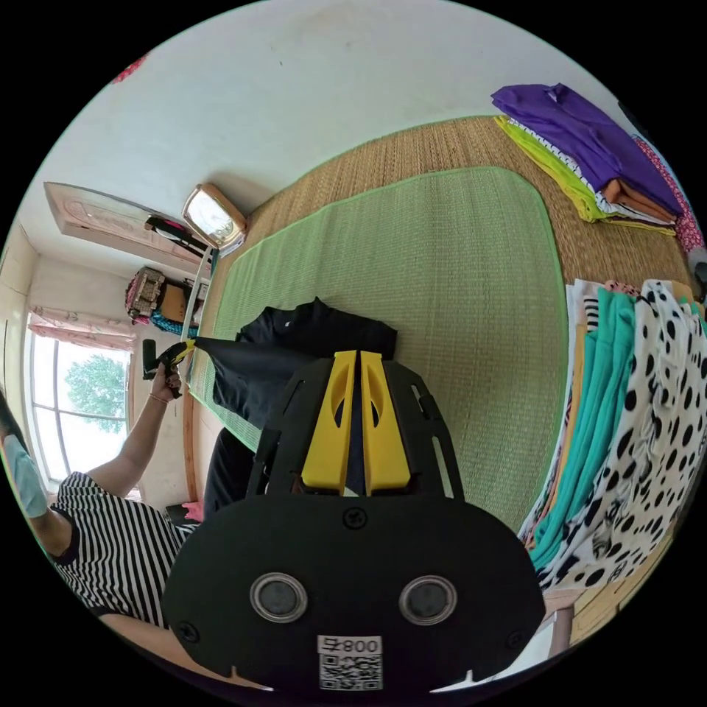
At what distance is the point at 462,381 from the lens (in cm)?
30.9

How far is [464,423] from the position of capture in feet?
0.968

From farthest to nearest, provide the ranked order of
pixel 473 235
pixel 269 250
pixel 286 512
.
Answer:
pixel 269 250 > pixel 473 235 > pixel 286 512

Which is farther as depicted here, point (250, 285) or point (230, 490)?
point (250, 285)

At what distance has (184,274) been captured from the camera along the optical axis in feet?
6.400

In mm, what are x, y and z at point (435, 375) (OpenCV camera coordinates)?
(143, 29, 336)

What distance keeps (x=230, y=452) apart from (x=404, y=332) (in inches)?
29.40

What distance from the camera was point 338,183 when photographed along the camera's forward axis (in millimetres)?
569

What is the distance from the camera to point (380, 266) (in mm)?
435

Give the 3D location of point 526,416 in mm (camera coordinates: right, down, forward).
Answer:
(266, 89, 239)

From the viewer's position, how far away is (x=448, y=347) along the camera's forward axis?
331mm

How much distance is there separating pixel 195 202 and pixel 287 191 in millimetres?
566

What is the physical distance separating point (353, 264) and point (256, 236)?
0.718m

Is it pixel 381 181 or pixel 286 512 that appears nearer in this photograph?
pixel 286 512

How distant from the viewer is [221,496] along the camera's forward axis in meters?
0.543

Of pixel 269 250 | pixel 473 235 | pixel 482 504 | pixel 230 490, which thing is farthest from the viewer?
pixel 269 250

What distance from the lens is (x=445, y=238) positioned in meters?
0.354

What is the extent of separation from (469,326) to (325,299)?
350mm

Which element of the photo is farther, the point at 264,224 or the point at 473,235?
the point at 264,224

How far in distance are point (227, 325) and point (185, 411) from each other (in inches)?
127.07

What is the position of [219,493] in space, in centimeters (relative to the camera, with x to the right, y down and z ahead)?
(-47.9, 48.7, 55.0)

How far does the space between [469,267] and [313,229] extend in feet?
1.668

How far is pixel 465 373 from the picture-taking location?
12.15 inches
